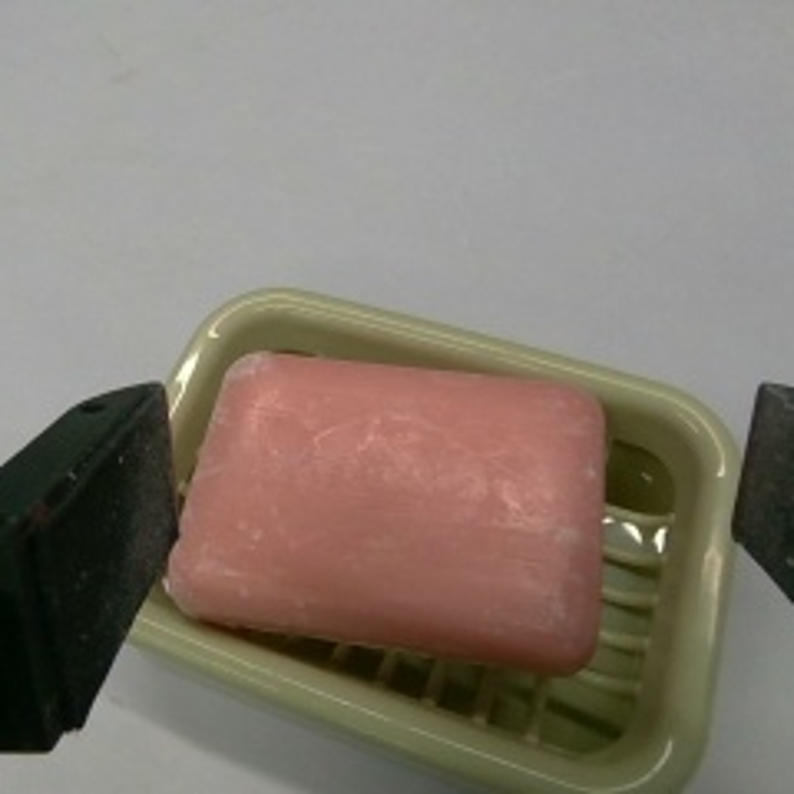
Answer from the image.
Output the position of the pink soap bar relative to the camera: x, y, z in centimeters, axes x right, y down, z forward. 0.0, 1.9, 12.8
